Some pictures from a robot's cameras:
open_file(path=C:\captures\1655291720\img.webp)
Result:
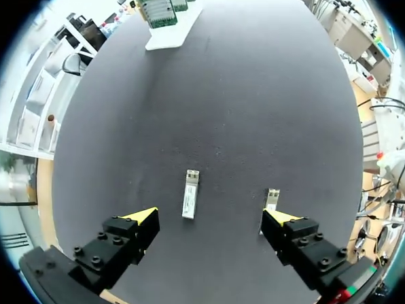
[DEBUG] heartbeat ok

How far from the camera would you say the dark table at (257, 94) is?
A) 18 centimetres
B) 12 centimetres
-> A)
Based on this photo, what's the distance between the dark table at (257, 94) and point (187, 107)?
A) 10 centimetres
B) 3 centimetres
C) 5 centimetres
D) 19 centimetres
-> A)
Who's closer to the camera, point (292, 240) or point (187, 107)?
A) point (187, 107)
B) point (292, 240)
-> B)
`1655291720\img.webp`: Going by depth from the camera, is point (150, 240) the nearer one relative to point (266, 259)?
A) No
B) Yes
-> B)
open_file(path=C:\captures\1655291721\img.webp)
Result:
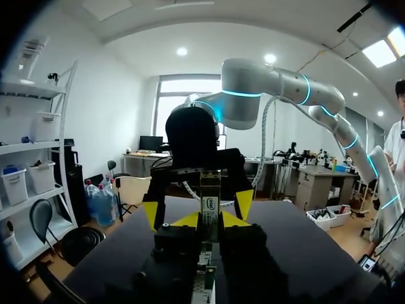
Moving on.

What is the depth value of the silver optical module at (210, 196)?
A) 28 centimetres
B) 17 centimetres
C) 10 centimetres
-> C)
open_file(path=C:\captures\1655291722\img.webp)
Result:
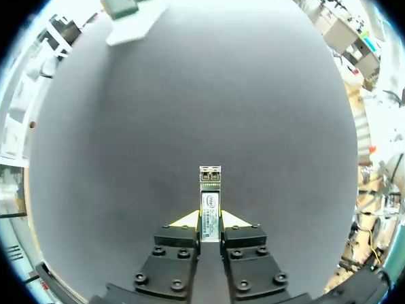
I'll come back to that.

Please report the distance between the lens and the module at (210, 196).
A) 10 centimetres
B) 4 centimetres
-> A)
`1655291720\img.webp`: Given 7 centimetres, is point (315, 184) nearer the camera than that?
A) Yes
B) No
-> B)
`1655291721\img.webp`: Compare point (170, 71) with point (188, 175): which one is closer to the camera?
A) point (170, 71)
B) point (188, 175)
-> B)
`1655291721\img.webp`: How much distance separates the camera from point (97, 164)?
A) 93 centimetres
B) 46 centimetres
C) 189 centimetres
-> C)
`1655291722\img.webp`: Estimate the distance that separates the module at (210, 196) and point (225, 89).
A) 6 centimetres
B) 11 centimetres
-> B)
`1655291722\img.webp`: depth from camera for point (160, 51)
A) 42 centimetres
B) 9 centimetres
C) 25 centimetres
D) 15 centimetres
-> D)
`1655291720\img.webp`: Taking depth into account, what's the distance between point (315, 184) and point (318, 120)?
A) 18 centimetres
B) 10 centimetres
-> B)
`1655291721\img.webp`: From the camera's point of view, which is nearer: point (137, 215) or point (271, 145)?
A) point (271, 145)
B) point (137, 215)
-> B)
